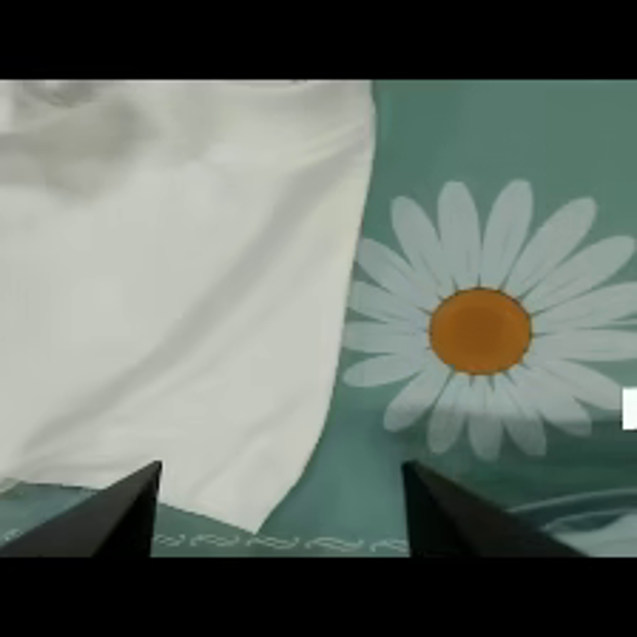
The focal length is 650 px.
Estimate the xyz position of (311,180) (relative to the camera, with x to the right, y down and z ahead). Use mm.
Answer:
(13, -65, 244)

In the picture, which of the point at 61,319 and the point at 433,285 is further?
the point at 61,319

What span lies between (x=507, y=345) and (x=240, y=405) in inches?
4.77

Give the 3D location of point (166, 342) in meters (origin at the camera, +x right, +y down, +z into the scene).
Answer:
(-0.051, -0.006, 0.301)

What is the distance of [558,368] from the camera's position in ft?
0.81

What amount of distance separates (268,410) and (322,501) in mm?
58

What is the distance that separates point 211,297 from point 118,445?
0.10 metres

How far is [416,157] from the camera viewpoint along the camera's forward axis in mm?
228

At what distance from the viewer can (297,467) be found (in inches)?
12.21

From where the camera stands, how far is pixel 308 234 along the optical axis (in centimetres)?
25.3

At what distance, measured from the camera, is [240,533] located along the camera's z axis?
0.35 metres

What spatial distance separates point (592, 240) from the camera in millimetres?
223

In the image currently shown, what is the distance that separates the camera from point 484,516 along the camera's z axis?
0.15 m

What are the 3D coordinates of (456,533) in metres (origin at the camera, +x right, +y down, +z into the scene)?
(0.043, 0.042, 0.155)

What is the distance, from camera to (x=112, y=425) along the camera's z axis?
33.1cm

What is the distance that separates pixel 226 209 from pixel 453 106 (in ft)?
0.30

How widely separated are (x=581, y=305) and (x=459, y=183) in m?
0.06

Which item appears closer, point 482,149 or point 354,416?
point 482,149

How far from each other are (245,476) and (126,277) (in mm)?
112

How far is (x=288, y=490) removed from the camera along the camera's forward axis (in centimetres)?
31.9
